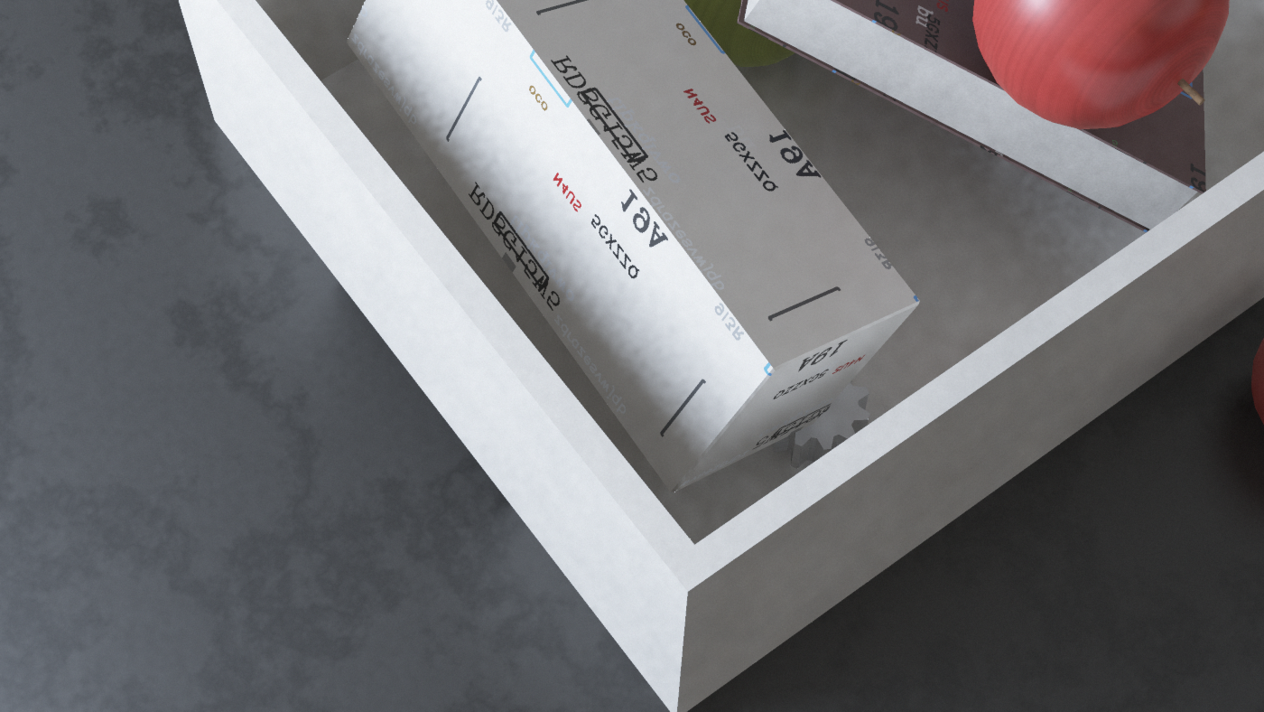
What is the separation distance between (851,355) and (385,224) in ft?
0.515

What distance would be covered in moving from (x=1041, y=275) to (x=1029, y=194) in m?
0.035

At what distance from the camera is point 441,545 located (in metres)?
0.735

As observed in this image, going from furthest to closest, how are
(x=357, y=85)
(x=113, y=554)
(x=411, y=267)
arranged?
(x=357, y=85)
(x=113, y=554)
(x=411, y=267)

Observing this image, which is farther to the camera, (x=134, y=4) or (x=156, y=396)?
(x=134, y=4)

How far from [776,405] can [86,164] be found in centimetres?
30.3

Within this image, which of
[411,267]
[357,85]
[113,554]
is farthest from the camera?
[357,85]

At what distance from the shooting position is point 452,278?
0.647m

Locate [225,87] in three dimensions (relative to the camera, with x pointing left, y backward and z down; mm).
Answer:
(149, -763, -98)

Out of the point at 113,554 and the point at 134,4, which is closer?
the point at 113,554

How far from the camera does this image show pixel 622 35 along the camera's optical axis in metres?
0.692

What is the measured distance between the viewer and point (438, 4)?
0.699 metres

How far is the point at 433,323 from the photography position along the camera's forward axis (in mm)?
687

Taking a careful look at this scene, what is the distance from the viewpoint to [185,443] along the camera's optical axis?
752mm

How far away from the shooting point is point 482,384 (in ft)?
2.217

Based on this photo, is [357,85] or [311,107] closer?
[311,107]

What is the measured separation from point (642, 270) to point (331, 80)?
214 millimetres

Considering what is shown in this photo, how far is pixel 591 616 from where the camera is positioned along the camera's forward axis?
72.3 cm

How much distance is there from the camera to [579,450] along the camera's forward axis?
0.620 meters

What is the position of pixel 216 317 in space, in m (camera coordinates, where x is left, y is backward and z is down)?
(0.155, -0.776, -0.014)

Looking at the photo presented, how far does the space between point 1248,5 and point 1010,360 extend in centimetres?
28.5

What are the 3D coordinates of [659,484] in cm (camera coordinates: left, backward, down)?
(-1.0, -74.3, 4.6)

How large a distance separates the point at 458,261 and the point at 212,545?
15.8 cm
